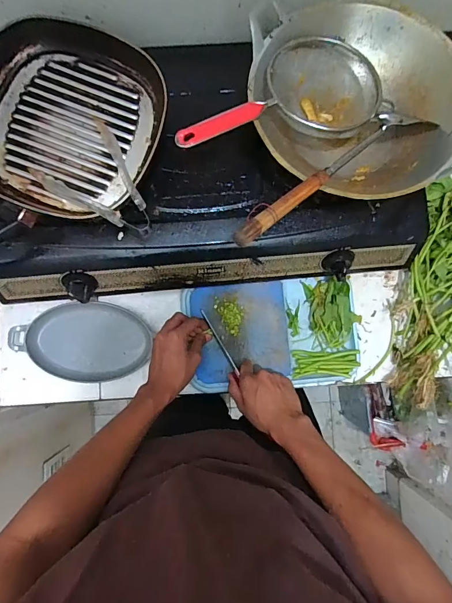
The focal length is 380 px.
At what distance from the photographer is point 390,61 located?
1.860 feet

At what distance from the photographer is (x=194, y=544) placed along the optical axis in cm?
29.8

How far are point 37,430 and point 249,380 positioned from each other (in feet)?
2.016

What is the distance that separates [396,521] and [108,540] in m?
0.292

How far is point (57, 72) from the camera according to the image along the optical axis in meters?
0.557

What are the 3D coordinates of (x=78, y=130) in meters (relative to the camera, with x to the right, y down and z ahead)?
(-0.214, -0.248, 0.552)

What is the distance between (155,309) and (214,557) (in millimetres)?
452

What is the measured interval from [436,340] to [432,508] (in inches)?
31.95

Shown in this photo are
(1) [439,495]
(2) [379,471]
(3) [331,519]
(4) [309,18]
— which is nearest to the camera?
(3) [331,519]

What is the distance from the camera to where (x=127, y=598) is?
25.2cm

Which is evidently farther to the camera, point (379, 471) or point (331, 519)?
point (379, 471)

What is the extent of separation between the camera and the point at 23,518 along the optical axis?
1.170ft

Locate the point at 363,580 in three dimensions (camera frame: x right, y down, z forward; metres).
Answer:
(0.129, 0.262, 0.356)

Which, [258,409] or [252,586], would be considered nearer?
[252,586]

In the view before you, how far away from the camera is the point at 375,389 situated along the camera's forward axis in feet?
3.712

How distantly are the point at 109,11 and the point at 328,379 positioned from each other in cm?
69.9

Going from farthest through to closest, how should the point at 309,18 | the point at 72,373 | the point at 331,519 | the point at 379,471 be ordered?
the point at 379,471 → the point at 72,373 → the point at 309,18 → the point at 331,519

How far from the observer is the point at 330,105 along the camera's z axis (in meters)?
0.560

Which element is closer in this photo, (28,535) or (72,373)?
(28,535)

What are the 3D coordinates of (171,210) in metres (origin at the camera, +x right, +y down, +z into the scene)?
(-0.083, -0.139, 0.579)

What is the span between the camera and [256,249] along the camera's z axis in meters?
0.596

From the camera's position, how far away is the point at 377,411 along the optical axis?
3.809 feet

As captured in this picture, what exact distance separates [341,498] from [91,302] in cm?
50.2
